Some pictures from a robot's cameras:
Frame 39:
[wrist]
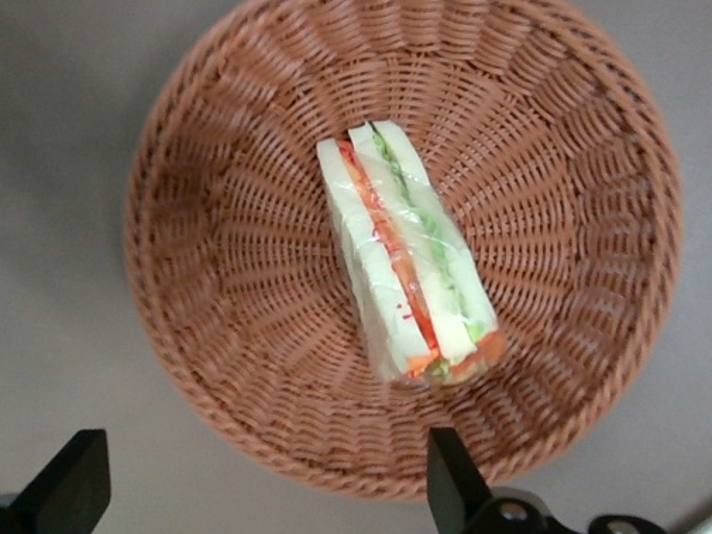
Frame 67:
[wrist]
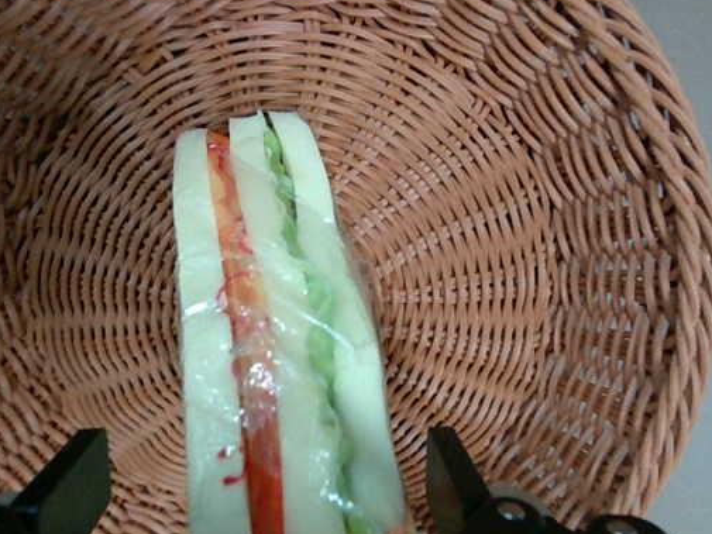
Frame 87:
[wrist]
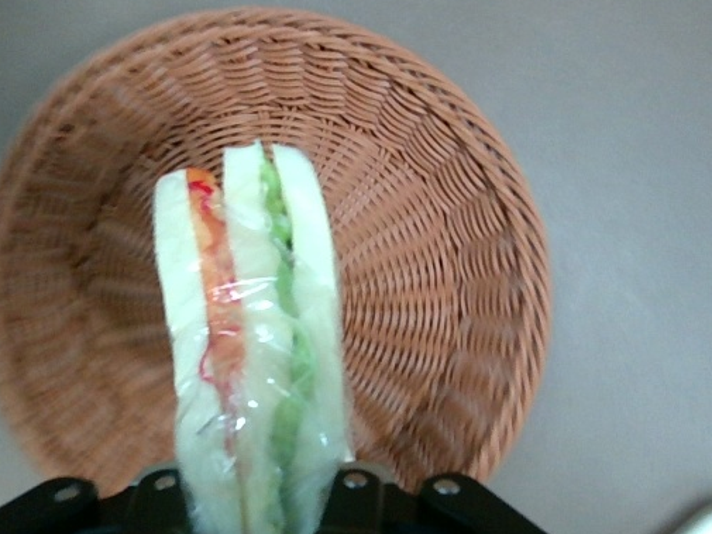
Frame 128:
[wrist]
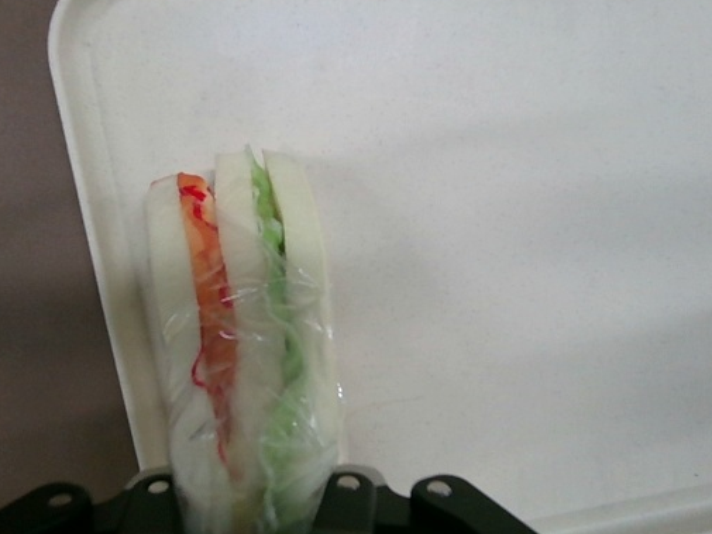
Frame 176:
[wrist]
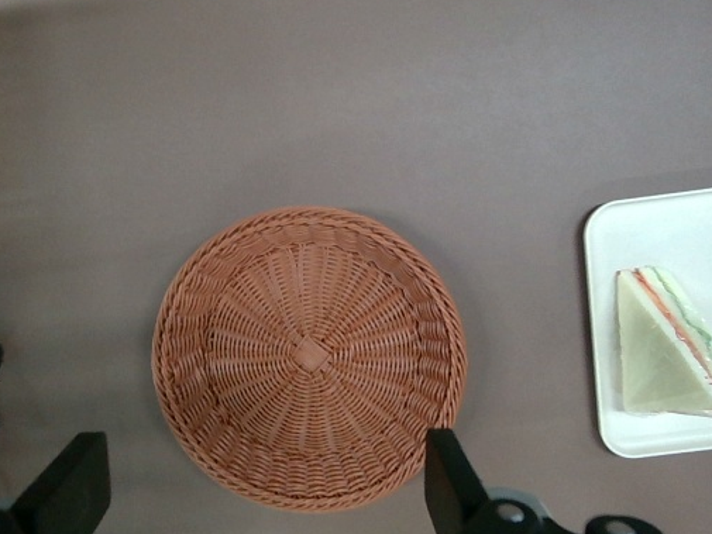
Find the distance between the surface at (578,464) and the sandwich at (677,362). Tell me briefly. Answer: About 151 mm.
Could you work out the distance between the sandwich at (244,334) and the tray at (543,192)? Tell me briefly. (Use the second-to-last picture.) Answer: Approximately 144 mm.
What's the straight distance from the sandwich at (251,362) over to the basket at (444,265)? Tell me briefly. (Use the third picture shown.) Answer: Roughly 196 mm.
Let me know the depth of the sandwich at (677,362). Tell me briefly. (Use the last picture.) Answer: Roughly 511 mm.
